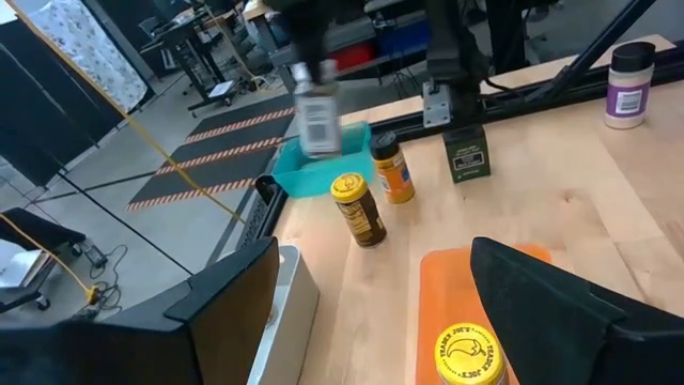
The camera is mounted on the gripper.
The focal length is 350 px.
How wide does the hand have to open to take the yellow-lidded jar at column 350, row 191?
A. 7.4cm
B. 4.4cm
B
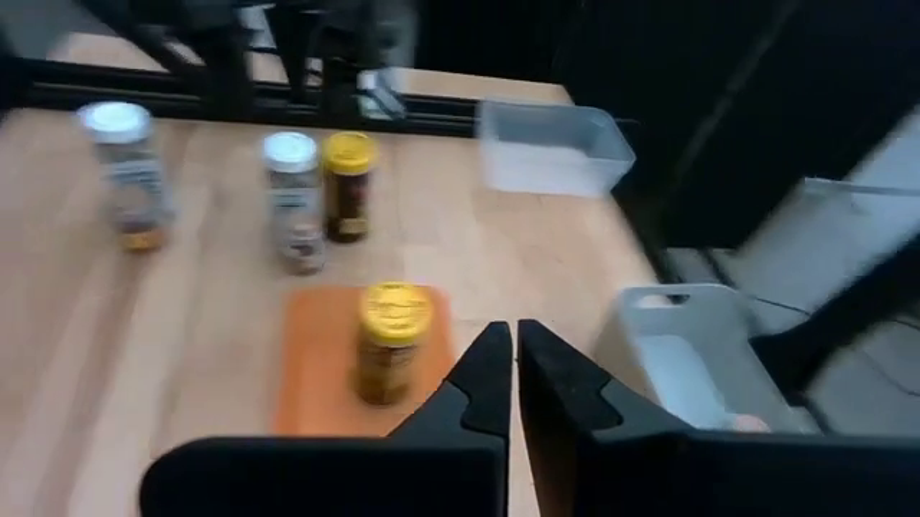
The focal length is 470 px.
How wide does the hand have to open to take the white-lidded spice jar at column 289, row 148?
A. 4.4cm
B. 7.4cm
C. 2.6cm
A
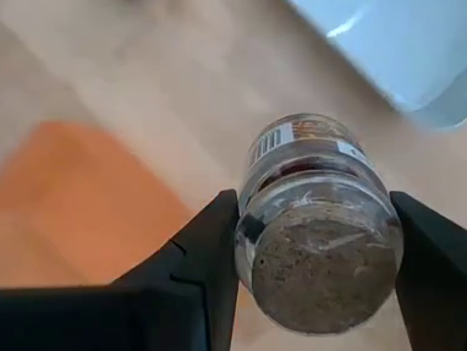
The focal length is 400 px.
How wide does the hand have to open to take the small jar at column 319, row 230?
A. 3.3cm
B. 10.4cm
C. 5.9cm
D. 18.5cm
A
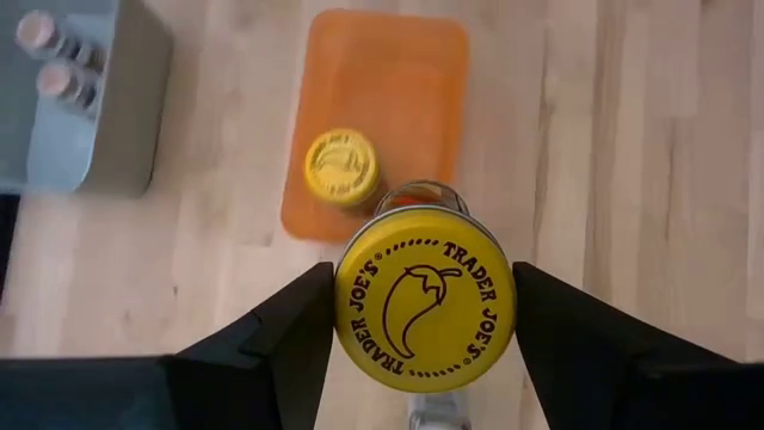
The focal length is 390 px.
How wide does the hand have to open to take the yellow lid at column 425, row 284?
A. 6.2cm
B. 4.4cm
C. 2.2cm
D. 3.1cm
B
